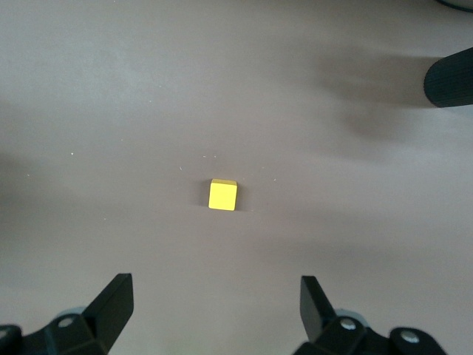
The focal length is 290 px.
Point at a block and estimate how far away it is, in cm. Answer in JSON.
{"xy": [223, 194], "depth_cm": 54.8}
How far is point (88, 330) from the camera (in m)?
0.107
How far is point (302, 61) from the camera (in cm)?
55.4
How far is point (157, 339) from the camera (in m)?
0.653
